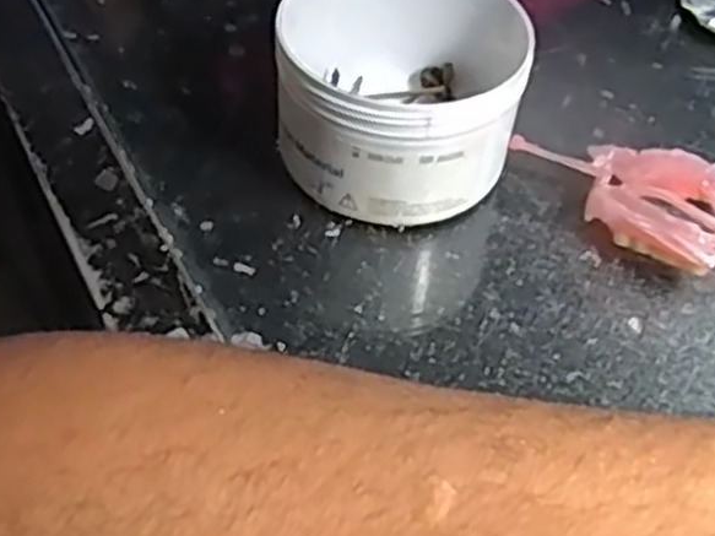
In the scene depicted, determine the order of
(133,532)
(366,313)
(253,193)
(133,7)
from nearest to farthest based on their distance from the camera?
(133,532) → (366,313) → (253,193) → (133,7)

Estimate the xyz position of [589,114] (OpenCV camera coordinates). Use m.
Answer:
(0.102, -0.067, 0.402)

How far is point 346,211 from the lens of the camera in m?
0.34

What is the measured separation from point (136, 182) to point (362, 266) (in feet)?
0.32

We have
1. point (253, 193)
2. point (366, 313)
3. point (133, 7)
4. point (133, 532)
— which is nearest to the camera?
point (133, 532)

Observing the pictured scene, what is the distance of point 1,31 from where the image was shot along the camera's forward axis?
0.42m

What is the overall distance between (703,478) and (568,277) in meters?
0.14

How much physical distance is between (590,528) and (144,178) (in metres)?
0.23

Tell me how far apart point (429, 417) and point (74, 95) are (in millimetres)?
244

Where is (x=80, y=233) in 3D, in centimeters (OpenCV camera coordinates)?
(-10.1, -1.3, 34.0)

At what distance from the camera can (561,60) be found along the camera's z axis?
16.72 inches

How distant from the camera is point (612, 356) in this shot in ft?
1.03

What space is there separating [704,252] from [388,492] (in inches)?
6.73

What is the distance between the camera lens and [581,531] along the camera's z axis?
202 mm

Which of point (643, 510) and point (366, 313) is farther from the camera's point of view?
point (366, 313)

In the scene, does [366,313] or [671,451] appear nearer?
[671,451]

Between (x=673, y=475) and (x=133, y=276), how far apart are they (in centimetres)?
19.9

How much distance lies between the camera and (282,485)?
20.9 cm

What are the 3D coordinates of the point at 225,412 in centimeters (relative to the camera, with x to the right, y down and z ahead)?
(-3.1, 3.3, 21.7)

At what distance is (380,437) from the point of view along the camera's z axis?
21.5 cm

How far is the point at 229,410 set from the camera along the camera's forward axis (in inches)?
8.57

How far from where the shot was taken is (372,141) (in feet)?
1.03

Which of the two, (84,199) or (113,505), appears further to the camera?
(84,199)
